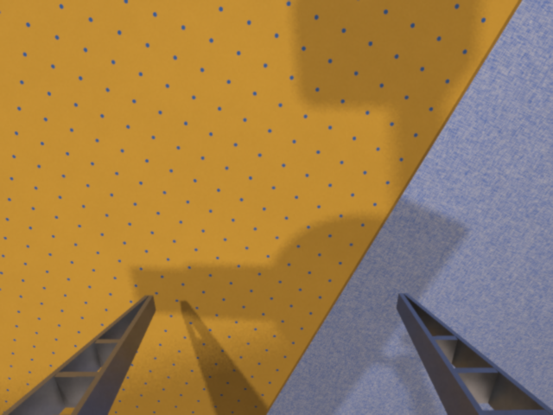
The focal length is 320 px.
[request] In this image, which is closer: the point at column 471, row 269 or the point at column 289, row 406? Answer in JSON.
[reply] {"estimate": "point at column 471, row 269"}
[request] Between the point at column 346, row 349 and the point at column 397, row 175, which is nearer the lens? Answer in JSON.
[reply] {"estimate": "point at column 397, row 175"}
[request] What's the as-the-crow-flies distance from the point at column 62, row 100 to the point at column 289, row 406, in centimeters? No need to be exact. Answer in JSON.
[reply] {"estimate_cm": 171}
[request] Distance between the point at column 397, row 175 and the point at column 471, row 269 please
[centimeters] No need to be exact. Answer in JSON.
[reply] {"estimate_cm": 130}
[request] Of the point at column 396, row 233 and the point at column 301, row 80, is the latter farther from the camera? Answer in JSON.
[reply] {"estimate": false}
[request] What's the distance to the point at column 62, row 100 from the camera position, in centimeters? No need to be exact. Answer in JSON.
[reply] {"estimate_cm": 11}
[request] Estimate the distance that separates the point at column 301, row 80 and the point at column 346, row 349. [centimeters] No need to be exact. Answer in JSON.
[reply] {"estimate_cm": 144}
